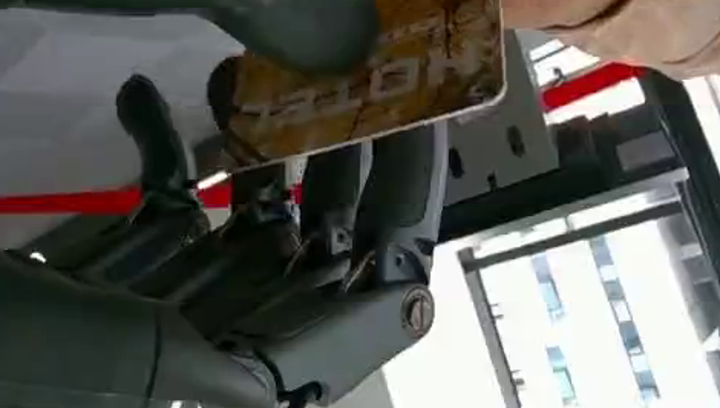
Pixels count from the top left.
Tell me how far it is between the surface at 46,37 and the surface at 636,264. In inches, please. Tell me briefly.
Going straight from the surface at 46,37 to the surface at 636,264 covers 111.0 in.

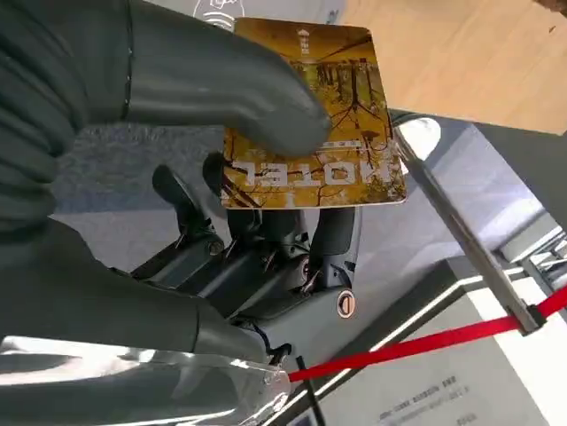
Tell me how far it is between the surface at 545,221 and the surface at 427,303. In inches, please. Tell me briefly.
Going straight from the surface at 545,221 to the surface at 427,303 covers 35.4 in.

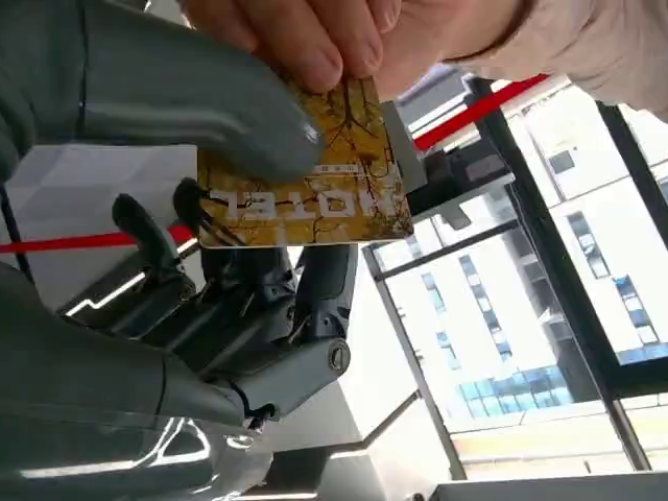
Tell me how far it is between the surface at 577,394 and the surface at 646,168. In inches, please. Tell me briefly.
Going straight from the surface at 577,394 to the surface at 646,168 covers 61.3 in.

